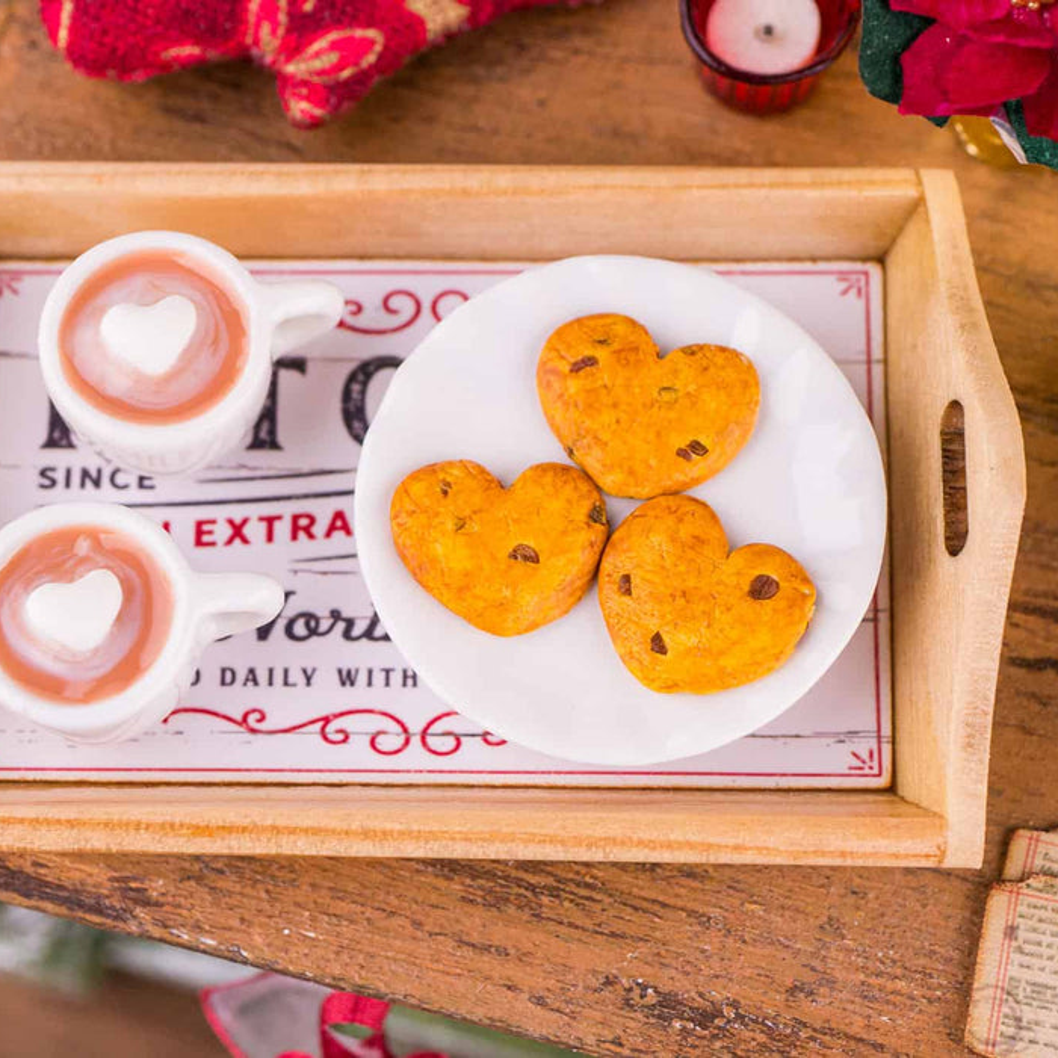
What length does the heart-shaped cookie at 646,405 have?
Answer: 1.0 cm
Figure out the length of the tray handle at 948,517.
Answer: 3.2 cm
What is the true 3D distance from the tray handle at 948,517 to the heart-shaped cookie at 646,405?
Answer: 1.6 cm
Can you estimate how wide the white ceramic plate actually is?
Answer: 2.5 cm
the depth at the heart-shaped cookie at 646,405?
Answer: 8.1 cm
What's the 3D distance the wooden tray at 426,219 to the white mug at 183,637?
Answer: 2.5 cm
